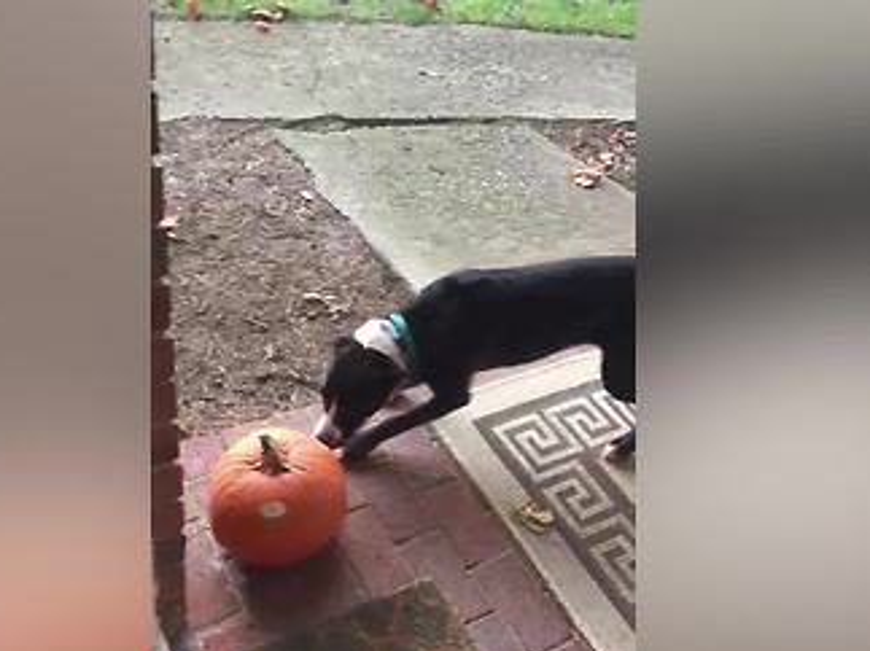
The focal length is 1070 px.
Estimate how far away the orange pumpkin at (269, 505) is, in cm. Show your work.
Edge pixels: (207, 497), (348, 497)
Physical size ≈ 17.7 cm
Size in the image = 348 − 207 = 141 px
Distance = focal length × physical size / size in the image = 1070 × 17.7 / 141 = 134.3 cm
